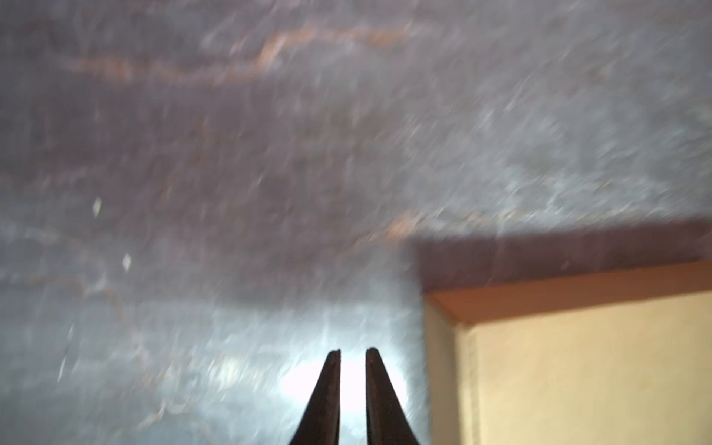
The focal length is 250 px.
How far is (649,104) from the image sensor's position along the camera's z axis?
0.16 meters

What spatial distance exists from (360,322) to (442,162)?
0.10 meters

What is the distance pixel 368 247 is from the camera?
142 mm

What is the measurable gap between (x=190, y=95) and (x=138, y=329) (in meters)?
0.12

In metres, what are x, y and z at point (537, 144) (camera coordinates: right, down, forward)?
(0.113, -0.043, 0.152)

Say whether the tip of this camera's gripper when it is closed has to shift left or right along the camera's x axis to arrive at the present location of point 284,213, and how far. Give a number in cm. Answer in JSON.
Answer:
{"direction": "left", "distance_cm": 3.6}

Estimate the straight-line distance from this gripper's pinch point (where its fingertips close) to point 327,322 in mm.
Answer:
48

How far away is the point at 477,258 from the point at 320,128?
0.378 ft

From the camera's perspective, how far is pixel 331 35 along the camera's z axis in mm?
137

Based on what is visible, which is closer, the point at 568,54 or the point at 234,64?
the point at 234,64

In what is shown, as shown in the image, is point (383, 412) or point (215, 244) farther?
point (215, 244)

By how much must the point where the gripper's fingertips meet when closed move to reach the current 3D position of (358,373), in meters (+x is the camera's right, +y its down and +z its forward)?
(0.004, 0.030, 0.048)

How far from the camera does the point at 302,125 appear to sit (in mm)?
136

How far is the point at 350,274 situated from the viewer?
0.462ft

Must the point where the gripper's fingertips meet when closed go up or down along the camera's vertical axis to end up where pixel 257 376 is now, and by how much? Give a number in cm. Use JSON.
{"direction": "down", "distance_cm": 2.8}

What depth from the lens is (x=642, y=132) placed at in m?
0.16

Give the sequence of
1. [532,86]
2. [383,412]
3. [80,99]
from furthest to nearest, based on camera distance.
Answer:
1. [532,86]
2. [80,99]
3. [383,412]

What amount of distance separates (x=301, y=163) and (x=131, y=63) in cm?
9.5

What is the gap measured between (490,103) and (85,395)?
26.3cm

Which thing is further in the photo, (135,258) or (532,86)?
(532,86)

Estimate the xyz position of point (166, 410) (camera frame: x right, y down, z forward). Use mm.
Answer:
(-98, 93, 131)

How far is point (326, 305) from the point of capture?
140 mm

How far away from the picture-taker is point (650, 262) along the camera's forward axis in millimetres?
163

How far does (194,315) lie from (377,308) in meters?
0.10

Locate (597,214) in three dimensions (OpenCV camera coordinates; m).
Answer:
(0.154, -0.004, 0.158)

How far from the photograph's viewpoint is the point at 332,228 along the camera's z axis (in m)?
0.14

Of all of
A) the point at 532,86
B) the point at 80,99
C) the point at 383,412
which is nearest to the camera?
the point at 383,412
